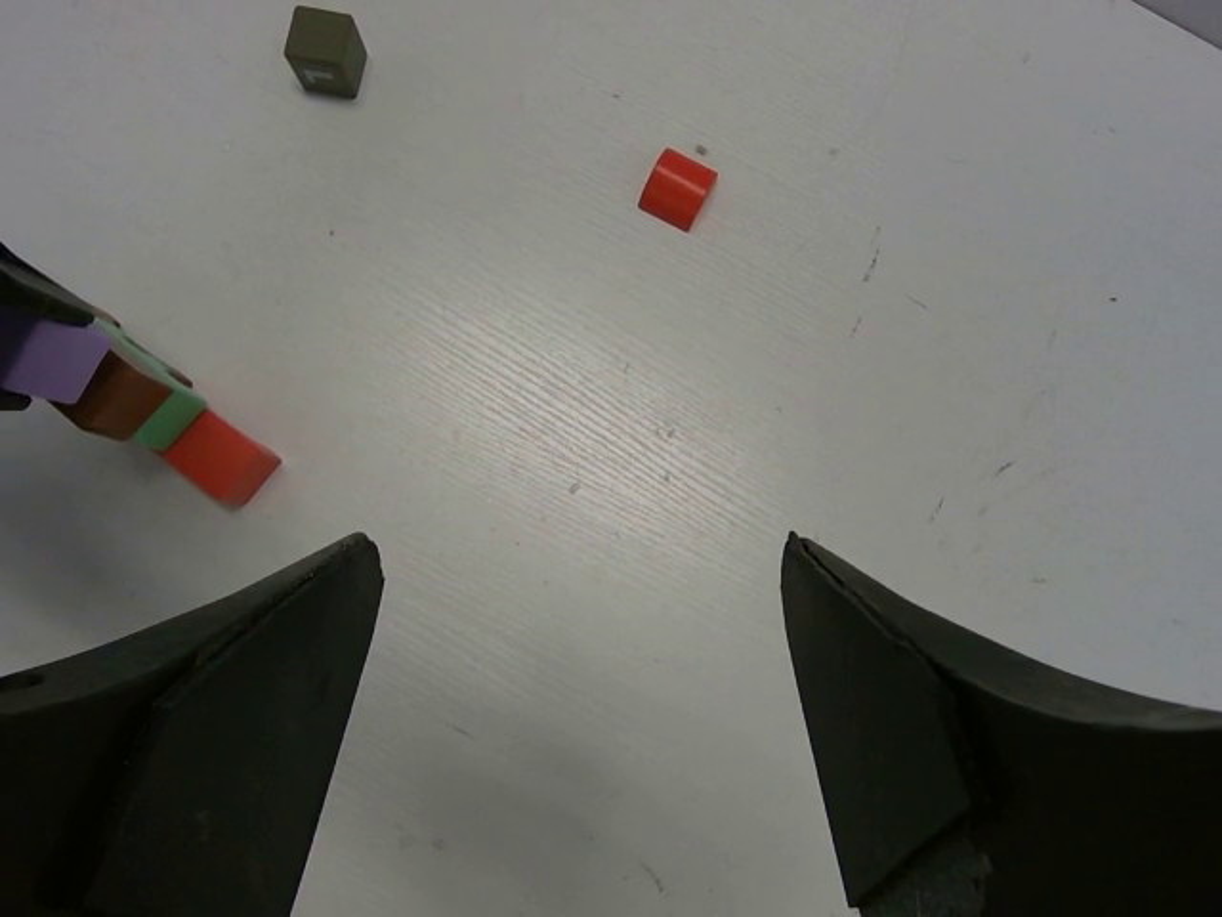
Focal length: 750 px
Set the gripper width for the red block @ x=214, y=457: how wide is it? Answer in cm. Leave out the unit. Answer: 4.1
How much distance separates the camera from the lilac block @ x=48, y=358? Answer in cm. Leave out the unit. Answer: 25.8
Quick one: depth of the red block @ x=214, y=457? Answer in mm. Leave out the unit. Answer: 342
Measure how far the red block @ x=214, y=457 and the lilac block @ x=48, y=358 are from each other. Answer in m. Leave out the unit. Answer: 0.092
